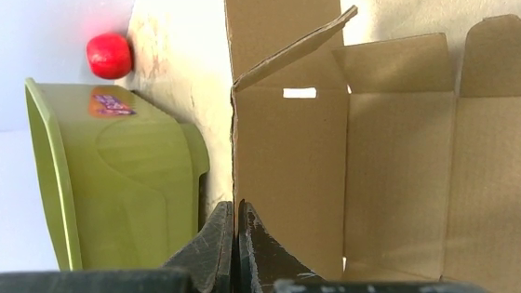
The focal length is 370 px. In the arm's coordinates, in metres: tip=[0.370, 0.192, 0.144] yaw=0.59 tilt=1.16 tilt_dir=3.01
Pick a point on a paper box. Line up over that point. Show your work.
Paper box: at (381, 170)
Where the gripper would land: (412, 175)
Error right in the picture ~ -0.018 m
Error up in the picture ~ 0.000 m
Picture right, in the arm's axes = (cos(yaw), sin(yaw)) = (cos(0.59), sin(0.59)) = (0.831, 0.556)
Picture up, in the arm's axes = (-sin(yaw), cos(yaw)) = (-0.556, 0.831)
Move = error right * picture right + error up * picture up = -0.018 * (0.831, 0.556) + 0.000 * (-0.556, 0.831) = (-0.015, -0.010) m
New position = tip + move = (0.370, 0.192) + (-0.015, -0.010) = (0.355, 0.182) m
Distance to move = sqrt((-0.015)**2 + (-0.010)**2) = 0.018 m
Lined up before moving (within 0.02 m)? 0.018 < 0.02, so yes
